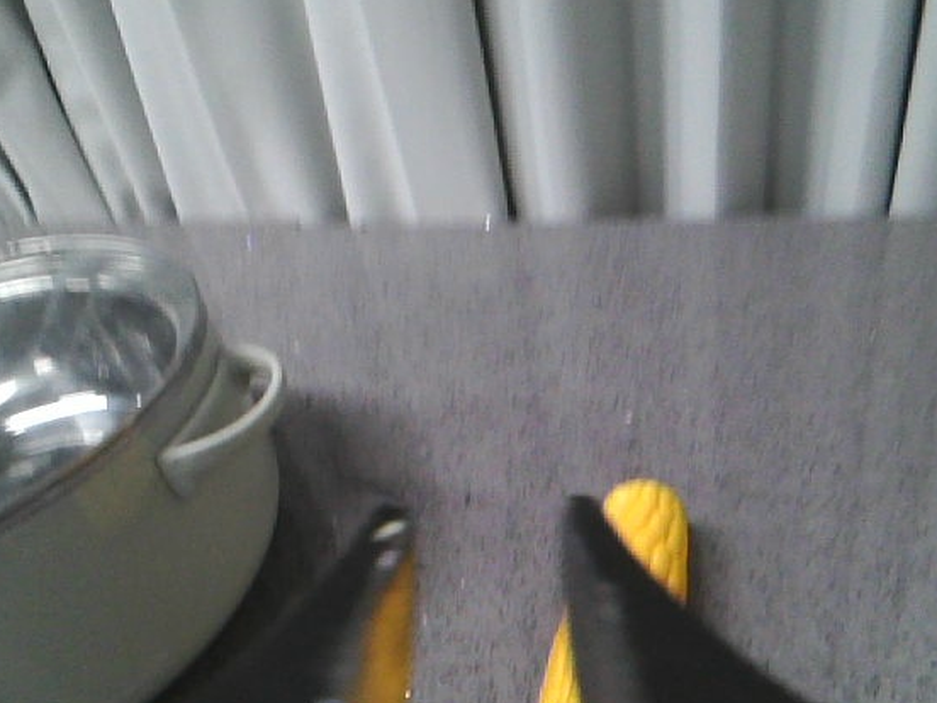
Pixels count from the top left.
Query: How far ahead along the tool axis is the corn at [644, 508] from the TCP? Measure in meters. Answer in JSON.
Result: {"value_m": 0.219}
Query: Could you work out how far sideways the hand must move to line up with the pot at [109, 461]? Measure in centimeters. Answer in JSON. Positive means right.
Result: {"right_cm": -13.7}
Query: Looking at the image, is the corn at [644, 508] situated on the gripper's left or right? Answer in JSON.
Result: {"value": "right"}
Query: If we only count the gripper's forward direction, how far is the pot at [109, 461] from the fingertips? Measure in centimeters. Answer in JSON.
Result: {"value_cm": 17.5}
